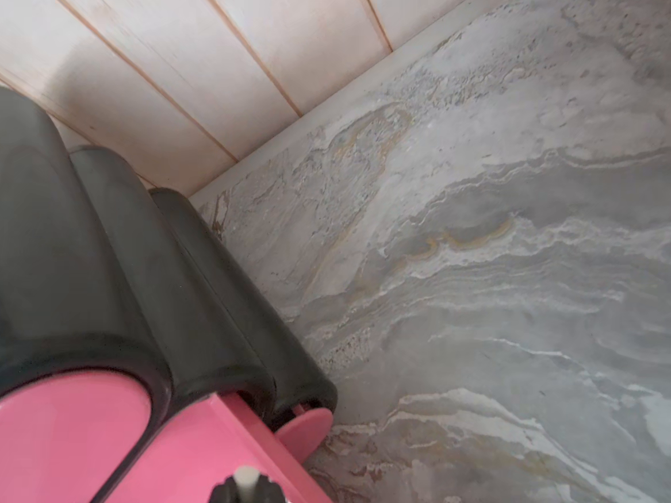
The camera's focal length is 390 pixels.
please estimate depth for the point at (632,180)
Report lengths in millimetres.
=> 201 millimetres.
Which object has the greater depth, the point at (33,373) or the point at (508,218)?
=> The point at (508,218).
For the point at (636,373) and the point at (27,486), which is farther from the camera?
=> The point at (636,373).
